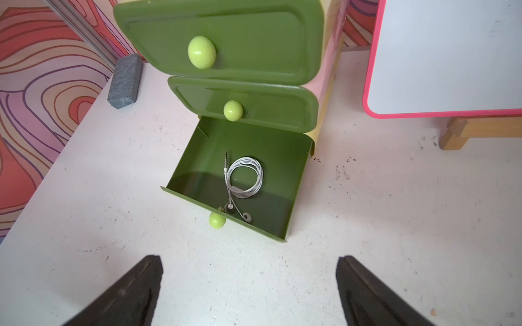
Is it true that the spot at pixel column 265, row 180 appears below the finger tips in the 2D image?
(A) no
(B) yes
A
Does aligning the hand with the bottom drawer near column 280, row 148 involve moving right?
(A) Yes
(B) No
A
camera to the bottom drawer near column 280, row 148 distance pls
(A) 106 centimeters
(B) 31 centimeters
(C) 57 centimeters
B
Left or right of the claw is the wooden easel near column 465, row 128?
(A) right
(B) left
A
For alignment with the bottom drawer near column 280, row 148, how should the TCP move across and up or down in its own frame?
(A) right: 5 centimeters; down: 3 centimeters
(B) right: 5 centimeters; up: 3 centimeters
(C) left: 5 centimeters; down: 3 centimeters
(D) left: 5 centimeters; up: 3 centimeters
A
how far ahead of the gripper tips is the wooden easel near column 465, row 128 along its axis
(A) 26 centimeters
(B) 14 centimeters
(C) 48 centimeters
B
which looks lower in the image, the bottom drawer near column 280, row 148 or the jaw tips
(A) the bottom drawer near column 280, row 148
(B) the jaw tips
B
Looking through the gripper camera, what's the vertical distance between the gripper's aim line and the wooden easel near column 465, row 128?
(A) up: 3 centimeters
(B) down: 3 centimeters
A
